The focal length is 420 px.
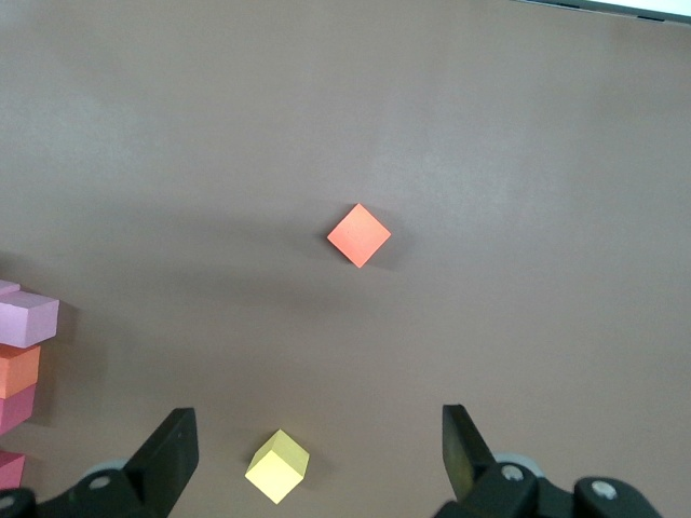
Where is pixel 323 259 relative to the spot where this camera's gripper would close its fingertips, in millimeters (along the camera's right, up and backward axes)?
(-25, 61, -447)

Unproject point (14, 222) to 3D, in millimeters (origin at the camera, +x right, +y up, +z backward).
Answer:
(-507, 58, -628)

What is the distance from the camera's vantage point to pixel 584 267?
1.944 feet

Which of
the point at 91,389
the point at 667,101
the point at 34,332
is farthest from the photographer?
the point at 91,389

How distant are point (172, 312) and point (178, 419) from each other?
541 millimetres

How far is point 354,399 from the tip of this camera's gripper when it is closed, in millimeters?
499

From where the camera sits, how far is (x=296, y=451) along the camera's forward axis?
636 mm

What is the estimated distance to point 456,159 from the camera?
582 mm

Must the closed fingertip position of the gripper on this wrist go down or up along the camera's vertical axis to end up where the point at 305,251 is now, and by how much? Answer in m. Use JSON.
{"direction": "up", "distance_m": 0.072}

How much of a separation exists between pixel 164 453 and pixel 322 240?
0.493 metres

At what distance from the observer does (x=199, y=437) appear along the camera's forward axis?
0.660 m

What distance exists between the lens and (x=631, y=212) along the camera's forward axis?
1.898 ft

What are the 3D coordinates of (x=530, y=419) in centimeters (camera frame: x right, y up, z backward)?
(27.6, -24.0, -62.7)

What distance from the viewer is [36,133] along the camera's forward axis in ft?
1.995

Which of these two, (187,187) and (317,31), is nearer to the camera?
(317,31)

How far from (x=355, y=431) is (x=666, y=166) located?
0.584 meters

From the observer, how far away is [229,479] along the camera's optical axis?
2.189 feet

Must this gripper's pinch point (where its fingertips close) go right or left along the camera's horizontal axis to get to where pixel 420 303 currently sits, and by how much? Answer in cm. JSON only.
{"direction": "right", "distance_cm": 11.7}

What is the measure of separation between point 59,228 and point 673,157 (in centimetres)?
88.7

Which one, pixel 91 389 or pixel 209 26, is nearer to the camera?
pixel 209 26

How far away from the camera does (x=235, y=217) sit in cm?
61.0

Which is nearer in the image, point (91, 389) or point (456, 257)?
point (456, 257)

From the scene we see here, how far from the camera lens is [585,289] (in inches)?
23.49

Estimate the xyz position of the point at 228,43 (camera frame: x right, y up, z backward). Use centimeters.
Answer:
(-16.6, 30.2, -57.7)

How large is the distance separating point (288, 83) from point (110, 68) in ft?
0.845

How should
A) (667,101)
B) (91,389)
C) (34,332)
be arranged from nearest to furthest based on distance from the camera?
(667,101)
(34,332)
(91,389)

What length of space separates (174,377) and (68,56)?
1.619 ft
